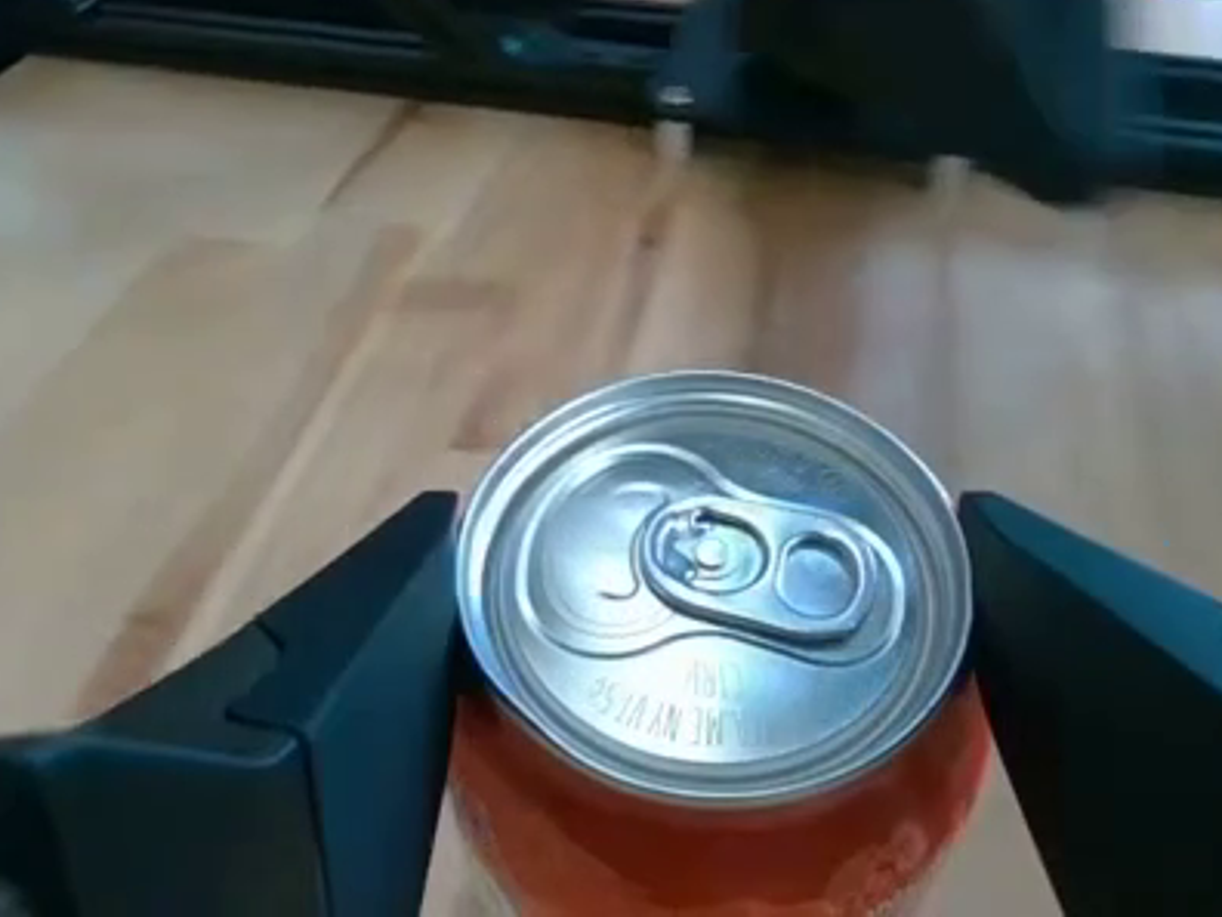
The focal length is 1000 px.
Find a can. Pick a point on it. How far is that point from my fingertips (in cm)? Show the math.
Where the fingertips would meet: at (733, 535), depth ≈ 10.9 cm
Can: at (720, 761), depth ≈ 8.6 cm
Forward = object depth − fingertip depth = 8.6 − 10.9 = -2.3 cm
Right of the fingertips ≈ -0.3 cm
Down from the fingertips ≈ 1.6 cm
Total distance = √(forward² + right² + down²) = √((-2.3)² + (-0.3)² + 1.6²) = 2.8 cm
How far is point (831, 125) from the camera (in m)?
0.387
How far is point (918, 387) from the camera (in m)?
0.308
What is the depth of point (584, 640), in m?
0.093
